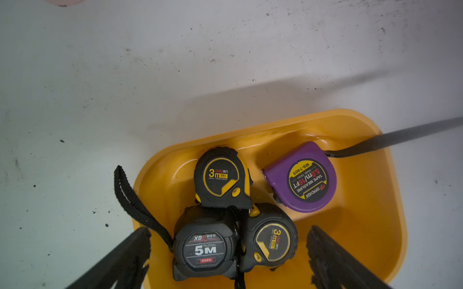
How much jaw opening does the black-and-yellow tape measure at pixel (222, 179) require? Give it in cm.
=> About 5.9 cm
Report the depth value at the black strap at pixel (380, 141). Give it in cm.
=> About 15.1 cm
